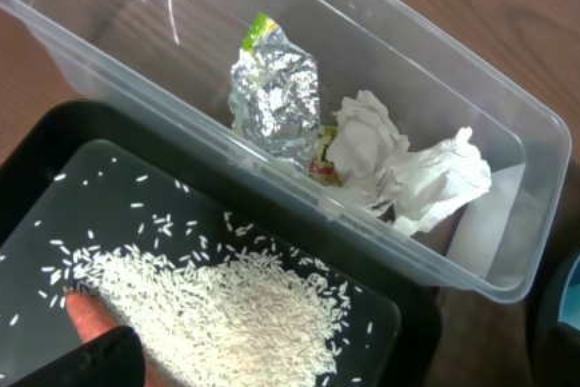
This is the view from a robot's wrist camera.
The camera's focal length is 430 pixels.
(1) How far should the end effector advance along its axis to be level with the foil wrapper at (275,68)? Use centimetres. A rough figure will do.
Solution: Something like 22 centimetres.
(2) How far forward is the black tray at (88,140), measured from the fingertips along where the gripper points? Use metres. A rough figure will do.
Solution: Roughly 0.19 metres.
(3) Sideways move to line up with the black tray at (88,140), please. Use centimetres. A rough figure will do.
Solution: Close to 16 centimetres to the left.
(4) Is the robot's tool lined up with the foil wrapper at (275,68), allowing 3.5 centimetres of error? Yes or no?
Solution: No.
